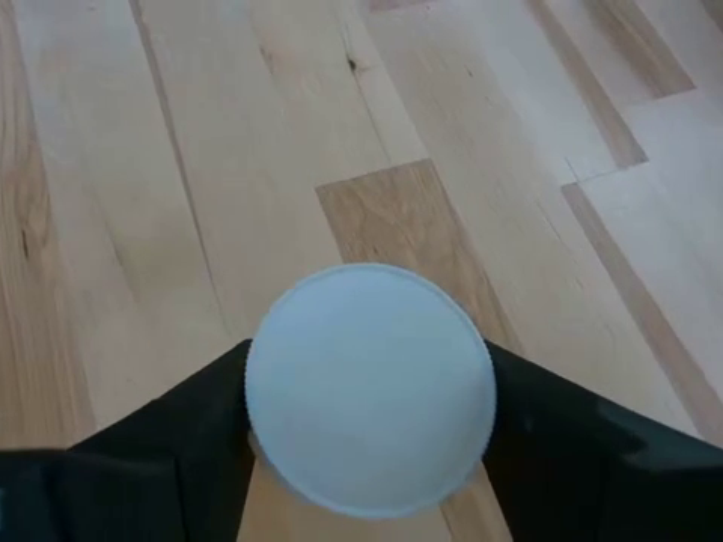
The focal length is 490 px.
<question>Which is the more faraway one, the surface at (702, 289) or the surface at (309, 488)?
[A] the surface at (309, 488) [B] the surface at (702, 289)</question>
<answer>[B]</answer>
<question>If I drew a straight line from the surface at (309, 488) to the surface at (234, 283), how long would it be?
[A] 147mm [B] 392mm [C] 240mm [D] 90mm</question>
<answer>[D]</answer>
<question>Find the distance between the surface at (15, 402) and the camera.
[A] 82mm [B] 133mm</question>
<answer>[B]</answer>
